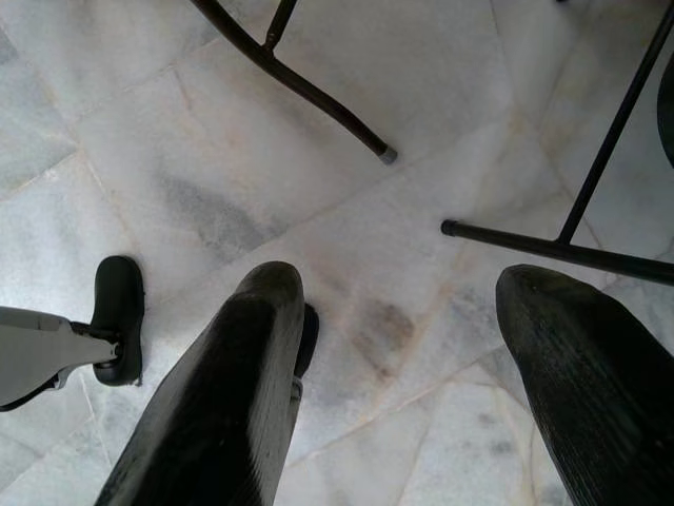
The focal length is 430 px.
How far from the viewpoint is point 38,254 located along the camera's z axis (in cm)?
66.0

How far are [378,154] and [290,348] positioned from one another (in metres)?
0.58

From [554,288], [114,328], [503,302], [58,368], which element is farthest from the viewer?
[114,328]

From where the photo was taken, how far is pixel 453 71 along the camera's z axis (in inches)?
26.19

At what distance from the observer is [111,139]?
66.4 centimetres

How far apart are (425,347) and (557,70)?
48.4cm

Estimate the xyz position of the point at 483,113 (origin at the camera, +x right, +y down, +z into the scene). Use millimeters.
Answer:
(230, -217, 665)

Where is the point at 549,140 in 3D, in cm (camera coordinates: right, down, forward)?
(33.3, -17.4, 66.5)

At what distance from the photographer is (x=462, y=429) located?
2.154ft

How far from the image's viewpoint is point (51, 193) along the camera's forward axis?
2.173ft

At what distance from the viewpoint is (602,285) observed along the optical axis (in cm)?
66.5

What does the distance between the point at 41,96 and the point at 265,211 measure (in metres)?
0.40

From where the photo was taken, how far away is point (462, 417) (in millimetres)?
657

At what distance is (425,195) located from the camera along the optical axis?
0.66 metres

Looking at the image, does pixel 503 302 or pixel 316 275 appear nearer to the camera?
pixel 503 302

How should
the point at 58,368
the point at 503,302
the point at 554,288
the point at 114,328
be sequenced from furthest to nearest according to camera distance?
the point at 114,328 > the point at 58,368 > the point at 503,302 > the point at 554,288

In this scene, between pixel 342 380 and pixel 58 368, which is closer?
pixel 58 368

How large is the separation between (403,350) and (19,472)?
0.62m

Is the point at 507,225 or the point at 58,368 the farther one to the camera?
the point at 507,225

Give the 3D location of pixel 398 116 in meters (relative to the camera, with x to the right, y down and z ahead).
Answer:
(0.096, -0.211, 0.663)

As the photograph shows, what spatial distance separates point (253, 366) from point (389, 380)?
0.63 meters

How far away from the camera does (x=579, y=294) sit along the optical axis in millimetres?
74

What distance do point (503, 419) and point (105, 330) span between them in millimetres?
601
